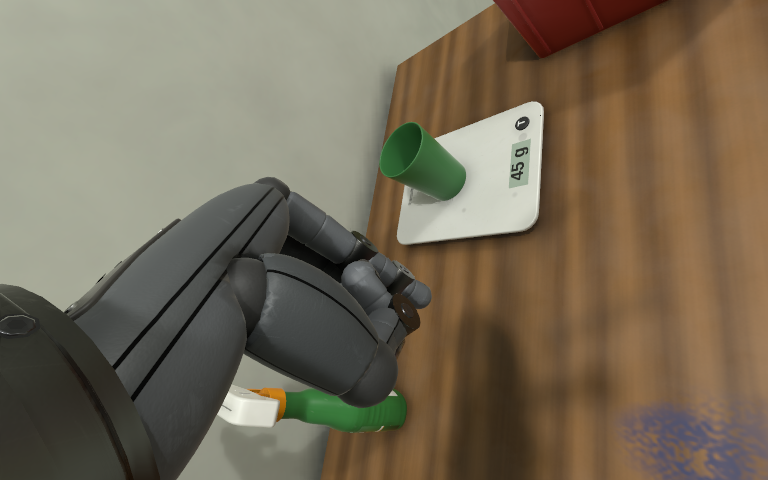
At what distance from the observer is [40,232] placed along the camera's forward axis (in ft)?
1.223

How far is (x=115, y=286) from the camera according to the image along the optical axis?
65mm

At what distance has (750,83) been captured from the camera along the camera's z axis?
0.997ft

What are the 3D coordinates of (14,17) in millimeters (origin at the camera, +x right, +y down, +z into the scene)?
(-386, -232, 375)

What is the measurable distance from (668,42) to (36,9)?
0.664 m

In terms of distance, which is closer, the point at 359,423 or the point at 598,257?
the point at 598,257

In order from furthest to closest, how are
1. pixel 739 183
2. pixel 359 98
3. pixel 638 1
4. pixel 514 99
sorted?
pixel 359 98, pixel 514 99, pixel 638 1, pixel 739 183

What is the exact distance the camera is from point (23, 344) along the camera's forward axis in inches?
1.61

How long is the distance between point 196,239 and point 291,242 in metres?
0.059

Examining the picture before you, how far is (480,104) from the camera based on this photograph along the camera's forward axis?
20.88 inches

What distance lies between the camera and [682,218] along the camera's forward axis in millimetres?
310

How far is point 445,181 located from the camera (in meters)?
0.457

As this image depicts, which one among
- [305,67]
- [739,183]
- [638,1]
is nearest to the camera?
[739,183]

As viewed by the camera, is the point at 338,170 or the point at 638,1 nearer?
the point at 638,1

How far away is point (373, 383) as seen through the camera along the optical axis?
3.56 inches

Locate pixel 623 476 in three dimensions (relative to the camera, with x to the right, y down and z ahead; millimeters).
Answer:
(191, 189, 287)

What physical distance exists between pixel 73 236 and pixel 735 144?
2.104 feet

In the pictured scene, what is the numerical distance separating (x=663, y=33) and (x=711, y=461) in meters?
0.391

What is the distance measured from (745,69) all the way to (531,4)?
0.681ft

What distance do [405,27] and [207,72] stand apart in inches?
19.12

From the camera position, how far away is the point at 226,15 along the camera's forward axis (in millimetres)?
528

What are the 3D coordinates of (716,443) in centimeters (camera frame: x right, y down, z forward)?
(23.6, 14.5, 25.5)
